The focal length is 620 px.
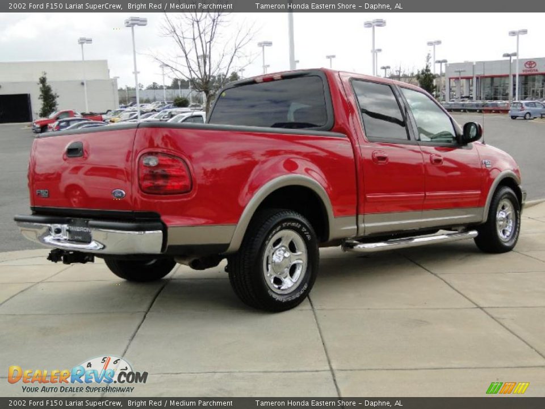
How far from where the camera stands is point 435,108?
6.83 meters

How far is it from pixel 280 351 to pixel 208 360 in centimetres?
49

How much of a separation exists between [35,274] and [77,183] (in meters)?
2.52

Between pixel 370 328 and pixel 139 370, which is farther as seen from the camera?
pixel 370 328

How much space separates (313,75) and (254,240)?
1935 millimetres

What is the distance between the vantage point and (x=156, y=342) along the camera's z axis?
4.39 metres

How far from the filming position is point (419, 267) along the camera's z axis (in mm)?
6750

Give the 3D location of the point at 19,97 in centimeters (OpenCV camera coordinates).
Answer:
(-2994, -1257, 7369)

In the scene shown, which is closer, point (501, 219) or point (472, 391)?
point (472, 391)

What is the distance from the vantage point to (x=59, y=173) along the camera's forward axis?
15.6ft

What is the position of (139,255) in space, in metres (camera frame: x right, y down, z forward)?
(-0.97, 0.37, 4.53)

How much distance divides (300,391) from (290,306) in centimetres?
148

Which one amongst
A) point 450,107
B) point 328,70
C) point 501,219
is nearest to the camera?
point 328,70

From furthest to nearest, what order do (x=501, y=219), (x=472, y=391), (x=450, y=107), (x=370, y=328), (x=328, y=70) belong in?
(x=450, y=107), (x=501, y=219), (x=328, y=70), (x=370, y=328), (x=472, y=391)

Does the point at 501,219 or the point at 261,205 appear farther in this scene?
the point at 501,219

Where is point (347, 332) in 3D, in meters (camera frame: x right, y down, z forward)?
(0.55, 0.94, 4.57)

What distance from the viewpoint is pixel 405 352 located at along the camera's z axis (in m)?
4.15

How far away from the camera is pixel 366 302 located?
17.6 ft

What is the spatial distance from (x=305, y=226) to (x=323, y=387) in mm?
1677

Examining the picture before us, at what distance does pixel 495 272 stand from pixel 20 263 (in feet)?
17.6

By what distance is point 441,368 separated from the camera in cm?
388

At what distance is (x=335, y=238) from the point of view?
549cm

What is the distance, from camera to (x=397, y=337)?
4.45m
